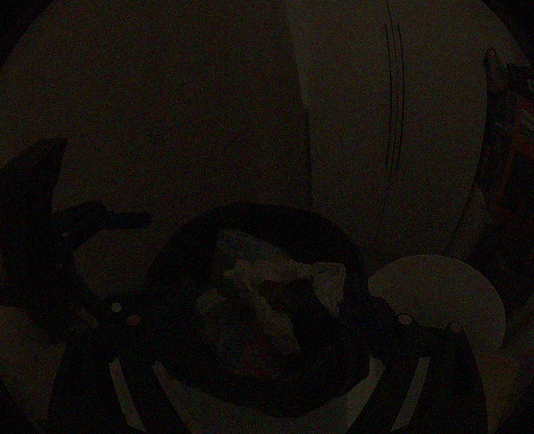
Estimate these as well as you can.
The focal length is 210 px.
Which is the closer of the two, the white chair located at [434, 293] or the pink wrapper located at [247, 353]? pink wrapper
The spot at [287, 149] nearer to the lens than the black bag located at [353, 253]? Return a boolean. False
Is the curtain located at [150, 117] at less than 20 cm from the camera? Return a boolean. False
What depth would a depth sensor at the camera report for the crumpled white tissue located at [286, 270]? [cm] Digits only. 21.9
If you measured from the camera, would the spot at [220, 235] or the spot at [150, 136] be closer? spot at [220, 235]
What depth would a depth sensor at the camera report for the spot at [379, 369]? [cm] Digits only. 22.2
